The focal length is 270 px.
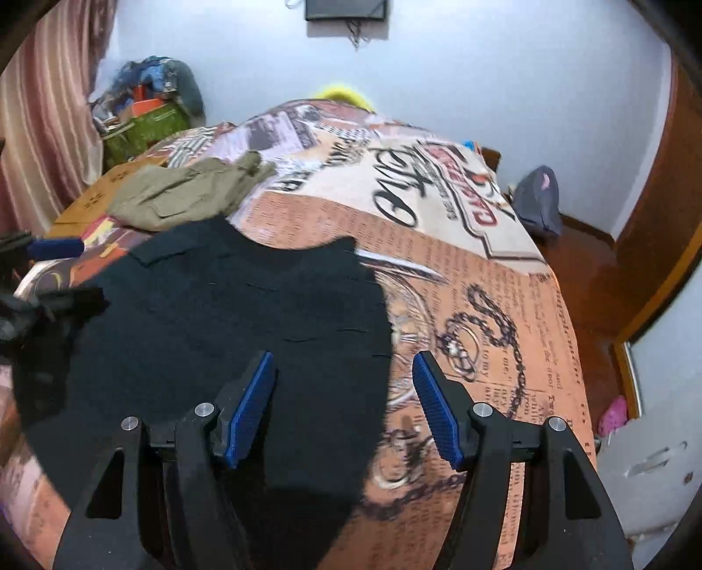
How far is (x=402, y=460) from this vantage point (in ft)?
0.47

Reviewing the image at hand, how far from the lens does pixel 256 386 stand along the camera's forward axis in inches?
3.58

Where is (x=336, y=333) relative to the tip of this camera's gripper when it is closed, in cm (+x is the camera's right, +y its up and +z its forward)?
(-0.5, 1.2, 2.6)

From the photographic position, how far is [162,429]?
2.48 inches

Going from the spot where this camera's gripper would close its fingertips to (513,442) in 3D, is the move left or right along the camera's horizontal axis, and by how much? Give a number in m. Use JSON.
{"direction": "right", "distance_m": 0.050}

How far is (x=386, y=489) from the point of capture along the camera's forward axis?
0.412ft

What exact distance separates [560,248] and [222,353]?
172.4 cm

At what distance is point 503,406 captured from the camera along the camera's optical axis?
0.18 metres

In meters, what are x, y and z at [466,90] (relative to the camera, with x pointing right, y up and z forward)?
(0.651, 1.052, 1.015)

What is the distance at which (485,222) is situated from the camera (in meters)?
0.31

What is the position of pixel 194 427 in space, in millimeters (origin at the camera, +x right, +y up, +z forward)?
(-43, -40, 62)

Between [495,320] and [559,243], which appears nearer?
[495,320]

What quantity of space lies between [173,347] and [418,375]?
5.12 inches

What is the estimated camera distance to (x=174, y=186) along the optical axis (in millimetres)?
368

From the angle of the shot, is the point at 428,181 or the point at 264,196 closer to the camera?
the point at 264,196

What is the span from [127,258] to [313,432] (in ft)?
0.59

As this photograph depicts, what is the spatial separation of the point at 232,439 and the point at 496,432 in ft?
0.25

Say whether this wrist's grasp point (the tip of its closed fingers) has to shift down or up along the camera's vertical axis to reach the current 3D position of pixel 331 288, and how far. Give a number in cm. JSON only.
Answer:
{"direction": "up", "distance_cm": 3.8}

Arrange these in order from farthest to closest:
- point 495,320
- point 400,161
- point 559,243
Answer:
point 559,243 → point 400,161 → point 495,320

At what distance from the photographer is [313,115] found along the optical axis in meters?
0.57

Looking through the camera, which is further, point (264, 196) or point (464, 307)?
point (264, 196)

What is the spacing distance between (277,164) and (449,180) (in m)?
0.32

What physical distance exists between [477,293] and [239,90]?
169.8 centimetres

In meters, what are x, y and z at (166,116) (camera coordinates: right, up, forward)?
(-1.072, 1.062, 1.121)

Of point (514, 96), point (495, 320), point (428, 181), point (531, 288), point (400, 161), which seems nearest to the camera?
point (495, 320)

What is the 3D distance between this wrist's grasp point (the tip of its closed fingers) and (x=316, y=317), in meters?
0.04

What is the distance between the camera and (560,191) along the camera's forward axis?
125.1 centimetres
